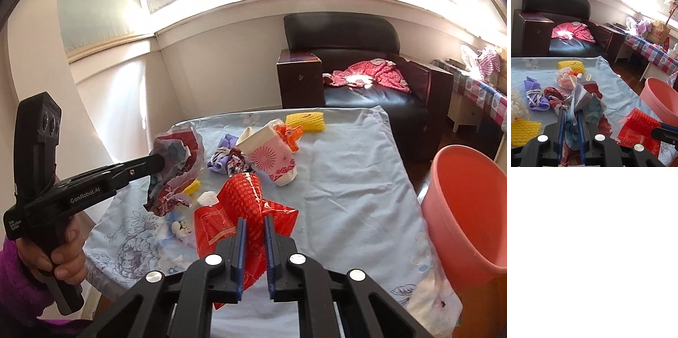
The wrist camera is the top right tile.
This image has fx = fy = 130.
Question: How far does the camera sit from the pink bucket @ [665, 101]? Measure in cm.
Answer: approx. 51.0 centimetres

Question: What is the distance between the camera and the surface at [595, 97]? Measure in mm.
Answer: approx. 137 millimetres

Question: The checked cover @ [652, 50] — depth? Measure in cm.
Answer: approx. 146.6 centimetres

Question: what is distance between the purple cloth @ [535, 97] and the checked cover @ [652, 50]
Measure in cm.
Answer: approx. 157.8 centimetres

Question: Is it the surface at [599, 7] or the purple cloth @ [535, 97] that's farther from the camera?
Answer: the surface at [599, 7]

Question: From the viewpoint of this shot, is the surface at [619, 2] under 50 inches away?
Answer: no

